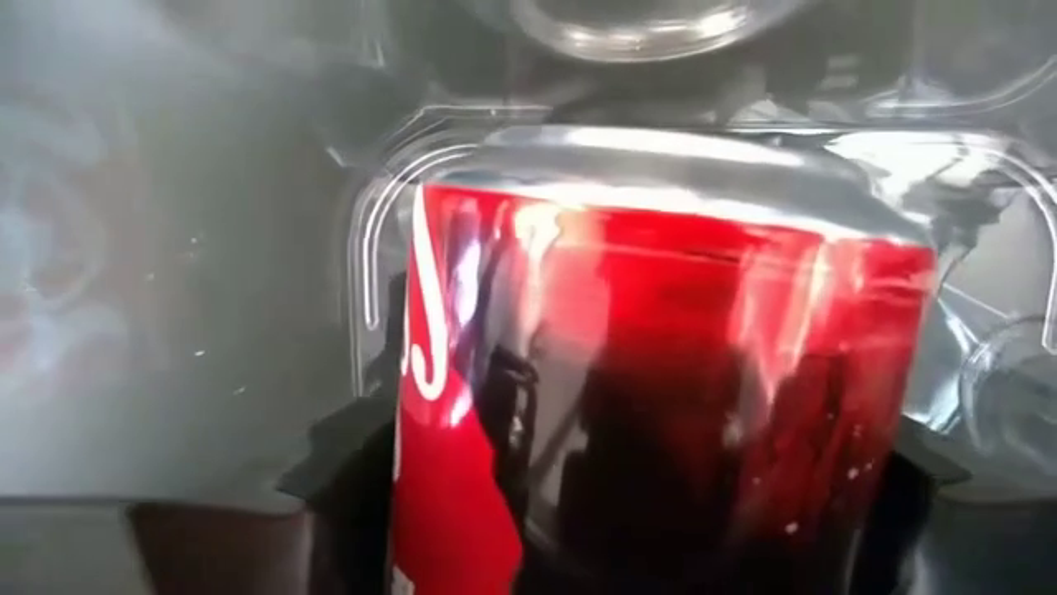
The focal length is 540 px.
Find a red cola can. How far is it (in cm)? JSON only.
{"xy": [673, 280], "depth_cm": 5.5}
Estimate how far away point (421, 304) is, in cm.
6.4
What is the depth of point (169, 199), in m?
0.12
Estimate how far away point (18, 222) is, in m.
0.13
